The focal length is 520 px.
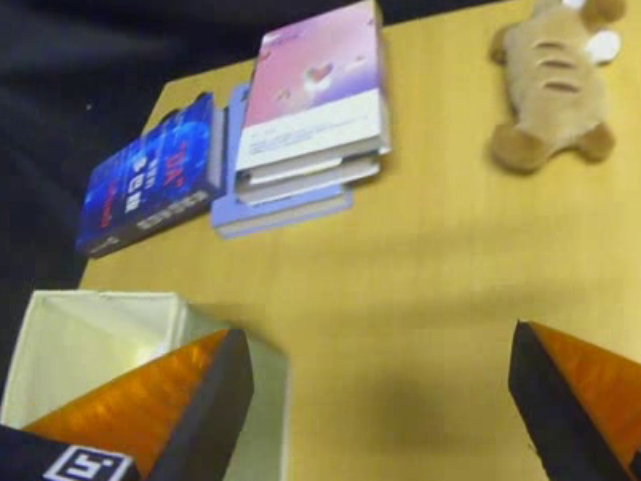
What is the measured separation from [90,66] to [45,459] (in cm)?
99.6

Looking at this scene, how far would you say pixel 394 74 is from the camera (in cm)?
64.4

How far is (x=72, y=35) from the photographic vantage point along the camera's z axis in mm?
841

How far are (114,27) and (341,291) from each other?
0.689 m

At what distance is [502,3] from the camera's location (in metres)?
0.609

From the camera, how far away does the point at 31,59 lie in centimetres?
86.5

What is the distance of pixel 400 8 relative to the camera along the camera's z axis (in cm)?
69.7

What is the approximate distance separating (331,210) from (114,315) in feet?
0.847

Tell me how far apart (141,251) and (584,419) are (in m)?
0.638

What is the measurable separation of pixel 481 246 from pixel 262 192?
9.23 inches

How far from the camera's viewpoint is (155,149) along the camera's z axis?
2.192 feet

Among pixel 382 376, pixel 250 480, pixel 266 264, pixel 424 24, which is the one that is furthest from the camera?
pixel 424 24

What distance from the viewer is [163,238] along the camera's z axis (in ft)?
2.171

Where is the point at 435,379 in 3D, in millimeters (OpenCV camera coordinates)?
(91, 137, 421)

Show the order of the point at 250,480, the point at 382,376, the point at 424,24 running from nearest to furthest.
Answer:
the point at 250,480
the point at 382,376
the point at 424,24

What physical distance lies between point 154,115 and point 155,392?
829 millimetres

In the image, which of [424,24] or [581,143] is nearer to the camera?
[581,143]

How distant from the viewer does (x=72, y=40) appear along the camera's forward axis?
2.779 ft

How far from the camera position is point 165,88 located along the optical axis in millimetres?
903

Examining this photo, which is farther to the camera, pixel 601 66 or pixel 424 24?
pixel 424 24

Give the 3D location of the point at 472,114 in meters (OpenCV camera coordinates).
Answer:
(0.167, -0.156, 0.542)

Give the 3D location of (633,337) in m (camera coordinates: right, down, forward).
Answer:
(0.234, 0.099, 0.350)

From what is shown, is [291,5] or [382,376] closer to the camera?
[382,376]
